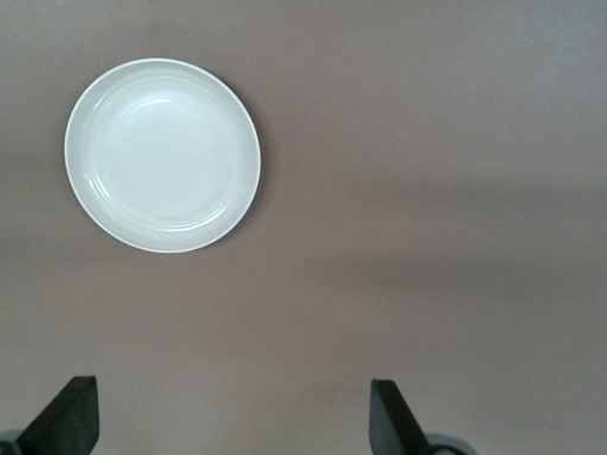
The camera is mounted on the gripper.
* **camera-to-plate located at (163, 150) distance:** 48.4 cm.
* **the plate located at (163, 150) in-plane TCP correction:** Left by 9.6 cm and up by 9.6 cm.
